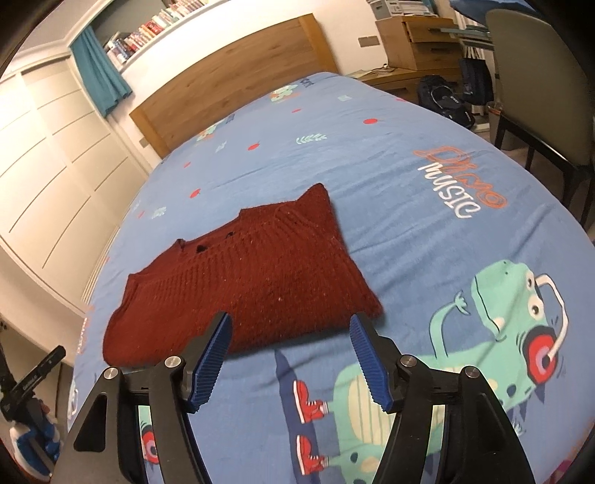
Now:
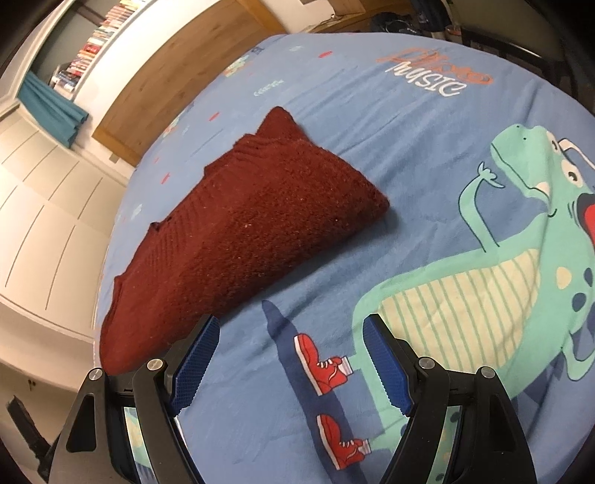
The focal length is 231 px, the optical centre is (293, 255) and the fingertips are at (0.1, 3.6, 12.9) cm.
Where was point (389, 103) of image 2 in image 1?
[411, 210]
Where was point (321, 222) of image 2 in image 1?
[333, 316]
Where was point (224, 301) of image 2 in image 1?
[248, 345]
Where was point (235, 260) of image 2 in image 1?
[265, 321]
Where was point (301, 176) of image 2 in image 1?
[328, 275]
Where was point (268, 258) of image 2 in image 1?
[290, 327]
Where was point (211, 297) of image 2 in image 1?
[238, 340]
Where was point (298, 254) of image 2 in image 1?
[311, 330]
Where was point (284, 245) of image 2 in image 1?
[304, 322]
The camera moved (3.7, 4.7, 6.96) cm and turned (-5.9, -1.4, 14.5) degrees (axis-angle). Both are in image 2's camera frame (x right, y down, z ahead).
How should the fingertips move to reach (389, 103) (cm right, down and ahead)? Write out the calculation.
Same point in image 1: (411, 210)
Lens distortion: too large to triangulate
Depth by eye ≈ 21.6 cm
Right of the camera ≈ 11.5 cm
Down from the camera ≈ -18.2 cm
From the fingertips = (right, down, depth) - fingertips = (11.5, -18.2, 21.6) - (0.1, 3.6, 12.9) = (11.4, -21.8, 8.7) cm
Between the fingers? no
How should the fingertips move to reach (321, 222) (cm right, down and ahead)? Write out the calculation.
Same point in image 1: (333, 316)
Lens distortion: small
Corrected for the turn = (333, 316) rotated by (5.9, 1.4, -14.5) degrees = (349, 279)
Shift in y = 279 - 222 = 57 px
Pixels from centre = 279 - 255 = 24 px
Depth = (focal length × move down - pixels from centre × move ahead) / shift = (231 × 4.7 - 24 × 6.96) / 57 = (1085.7 - 167.04) / 57 = 918.66 / 57 = 16.1 cm
Right of the camera = (x - centre x) × depth / focal length = (321 - 293) × 16.1 / 231 = 2.0 cm
Down from the camera = (y - centre y) × depth / focal length = (222 - 255) × 16.1 / 231 = -2.3 cm
From the fingertips = (right, down, depth) - fingertips = (2.0, -2.3, 16.1) - (0.1, 3.6, 12.9) = (1.9, -5.9, 3.2) cm
Between the fingers? no
